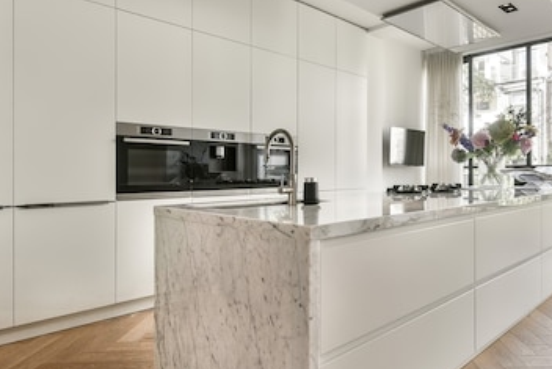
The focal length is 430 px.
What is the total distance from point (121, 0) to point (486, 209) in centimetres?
262

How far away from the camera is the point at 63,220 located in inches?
108

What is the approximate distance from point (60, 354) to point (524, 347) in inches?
96.6

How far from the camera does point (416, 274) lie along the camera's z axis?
1.55 m

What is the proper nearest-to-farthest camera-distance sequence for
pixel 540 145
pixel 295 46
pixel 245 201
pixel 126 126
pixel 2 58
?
pixel 245 201
pixel 2 58
pixel 126 126
pixel 295 46
pixel 540 145

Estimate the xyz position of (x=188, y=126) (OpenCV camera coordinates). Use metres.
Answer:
(-0.62, -0.44, 3.27)

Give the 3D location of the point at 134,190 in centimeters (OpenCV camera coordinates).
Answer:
(-93, 3, 305)

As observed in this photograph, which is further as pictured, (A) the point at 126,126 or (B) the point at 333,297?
(A) the point at 126,126

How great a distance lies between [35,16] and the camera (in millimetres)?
2632

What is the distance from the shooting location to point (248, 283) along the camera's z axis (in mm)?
1349

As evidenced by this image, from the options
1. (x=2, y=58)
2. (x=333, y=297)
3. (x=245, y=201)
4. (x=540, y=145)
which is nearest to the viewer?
(x=333, y=297)

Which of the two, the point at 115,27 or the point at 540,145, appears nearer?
the point at 115,27

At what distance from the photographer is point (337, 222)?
1.21 m

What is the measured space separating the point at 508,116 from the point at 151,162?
2593mm

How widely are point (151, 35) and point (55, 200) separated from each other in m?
1.25

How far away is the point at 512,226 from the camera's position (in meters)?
2.26

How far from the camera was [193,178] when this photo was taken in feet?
11.0

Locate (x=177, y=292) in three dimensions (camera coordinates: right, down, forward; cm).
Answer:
(-37, 42, 175)

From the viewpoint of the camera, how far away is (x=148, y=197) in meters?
3.11

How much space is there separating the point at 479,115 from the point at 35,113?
503cm

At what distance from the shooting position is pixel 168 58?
10.4 ft

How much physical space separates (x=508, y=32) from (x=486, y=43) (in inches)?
70.6

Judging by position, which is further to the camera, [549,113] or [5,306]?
[549,113]
